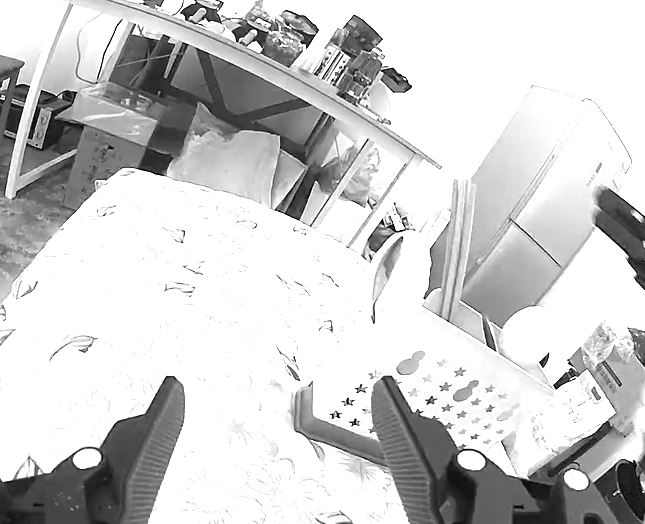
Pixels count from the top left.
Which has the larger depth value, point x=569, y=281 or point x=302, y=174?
point x=569, y=281
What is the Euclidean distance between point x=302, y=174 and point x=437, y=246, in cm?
about 111.9 centimeters
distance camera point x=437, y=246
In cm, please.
about 230.8 centimeters
